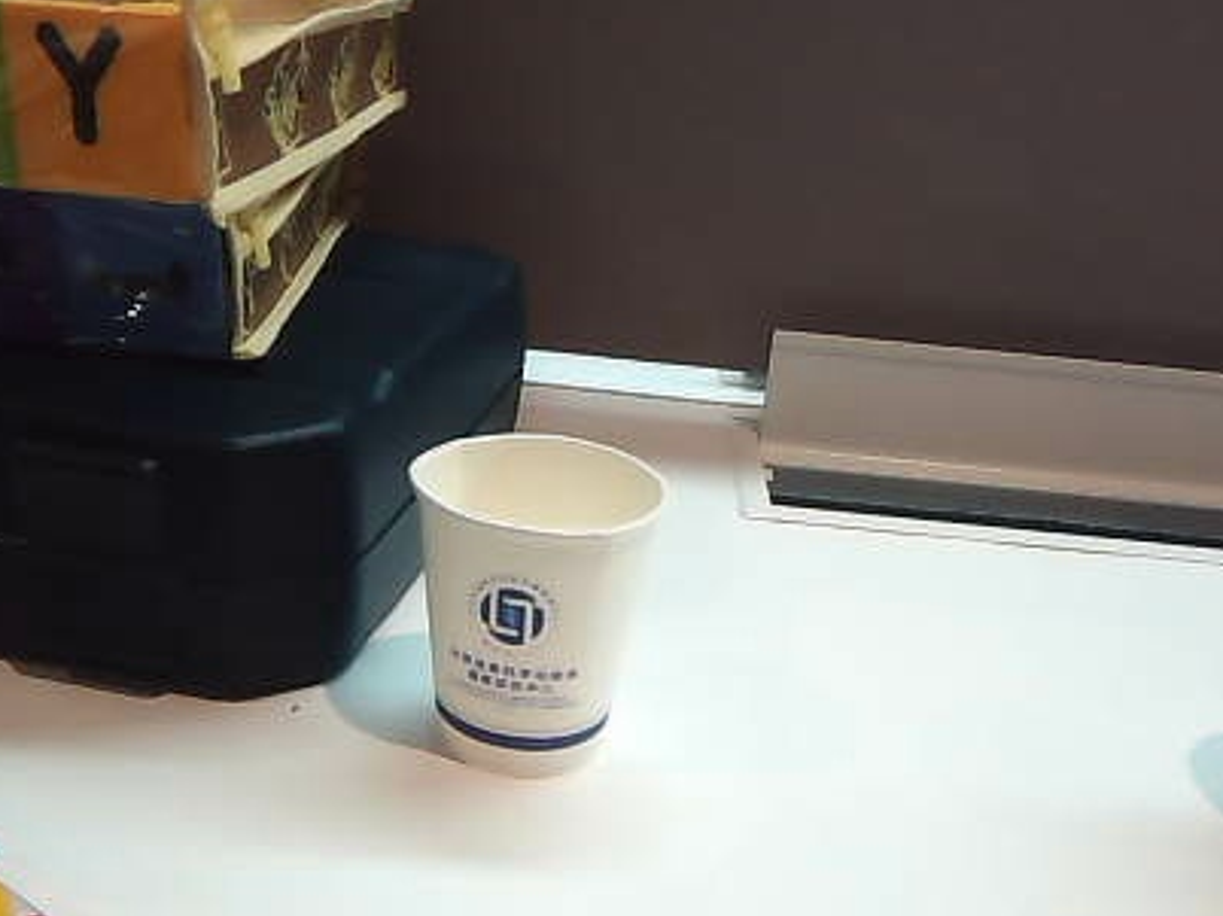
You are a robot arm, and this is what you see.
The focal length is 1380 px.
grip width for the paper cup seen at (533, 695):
0.058 m
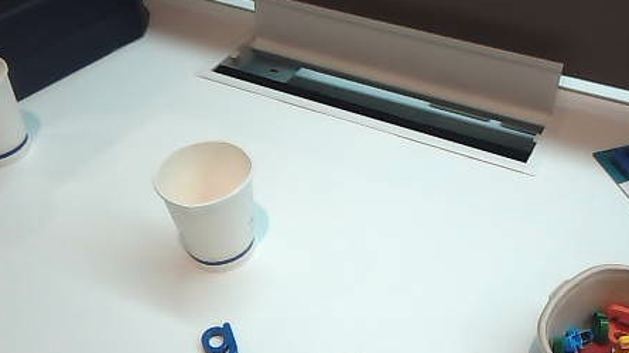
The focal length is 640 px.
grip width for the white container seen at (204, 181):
0.065 m
